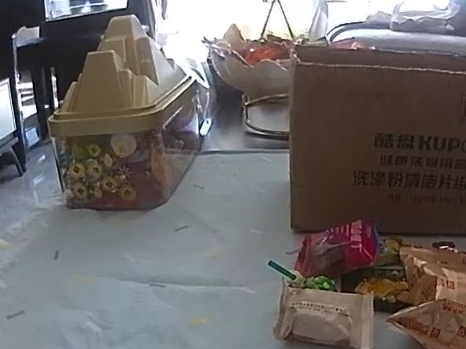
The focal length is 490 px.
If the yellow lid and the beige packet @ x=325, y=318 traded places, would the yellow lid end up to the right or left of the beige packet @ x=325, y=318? right
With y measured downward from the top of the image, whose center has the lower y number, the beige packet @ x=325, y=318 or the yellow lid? the yellow lid
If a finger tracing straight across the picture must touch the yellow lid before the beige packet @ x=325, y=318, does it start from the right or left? left
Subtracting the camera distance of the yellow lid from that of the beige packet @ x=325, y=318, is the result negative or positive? negative
